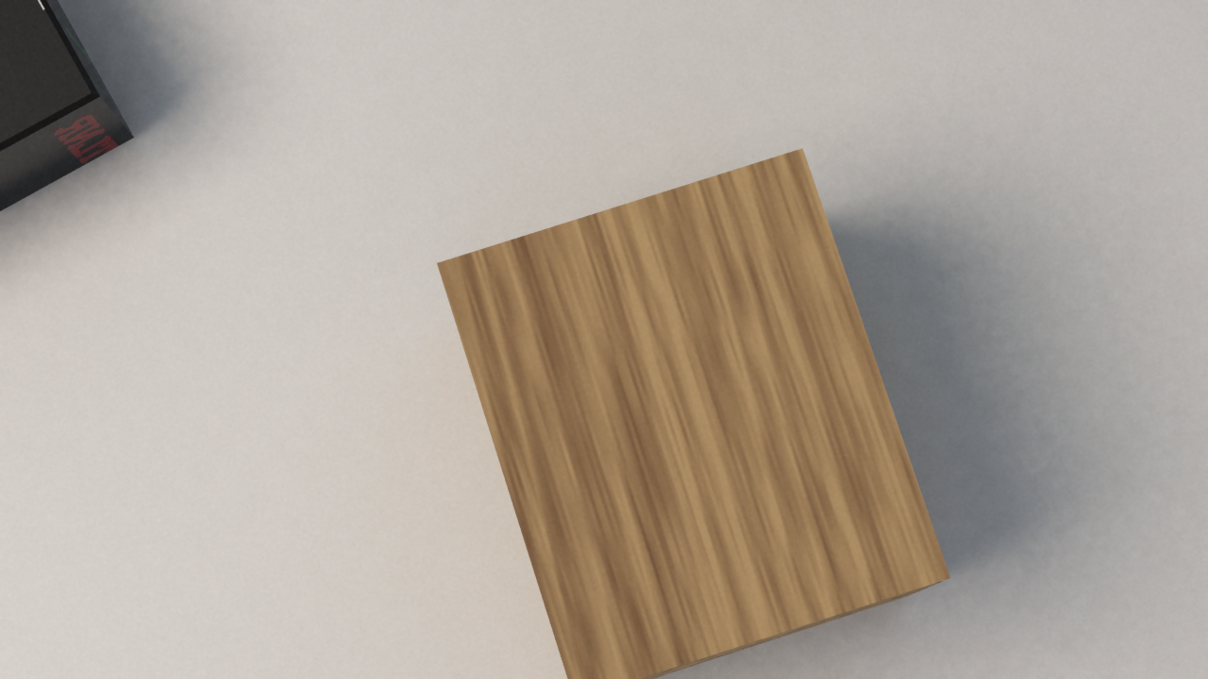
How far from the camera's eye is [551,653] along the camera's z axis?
0.341m

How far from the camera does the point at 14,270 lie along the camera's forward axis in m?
0.351

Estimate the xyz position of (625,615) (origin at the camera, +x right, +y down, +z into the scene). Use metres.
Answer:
(0.003, 0.035, 0.297)

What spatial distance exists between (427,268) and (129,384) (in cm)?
4.8

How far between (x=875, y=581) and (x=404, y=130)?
0.107 meters

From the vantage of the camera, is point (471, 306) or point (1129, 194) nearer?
point (471, 306)

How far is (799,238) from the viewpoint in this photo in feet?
1.002

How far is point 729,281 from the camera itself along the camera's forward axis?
0.999 feet

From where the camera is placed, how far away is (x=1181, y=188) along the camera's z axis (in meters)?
0.352

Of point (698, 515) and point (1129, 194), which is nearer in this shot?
point (698, 515)

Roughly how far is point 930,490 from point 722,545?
57 mm

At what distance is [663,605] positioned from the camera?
29.8cm

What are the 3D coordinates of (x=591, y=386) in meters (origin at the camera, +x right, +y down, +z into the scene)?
(-0.002, 0.006, 0.302)

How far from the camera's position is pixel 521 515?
0.983 feet

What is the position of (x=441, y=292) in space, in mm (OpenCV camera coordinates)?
(-25, -7, 350)

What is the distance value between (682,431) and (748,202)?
3.2 cm

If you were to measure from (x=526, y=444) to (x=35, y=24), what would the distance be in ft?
0.319

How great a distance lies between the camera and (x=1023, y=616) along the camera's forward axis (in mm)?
342

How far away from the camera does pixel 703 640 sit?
0.974 ft

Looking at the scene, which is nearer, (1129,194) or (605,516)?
(605,516)
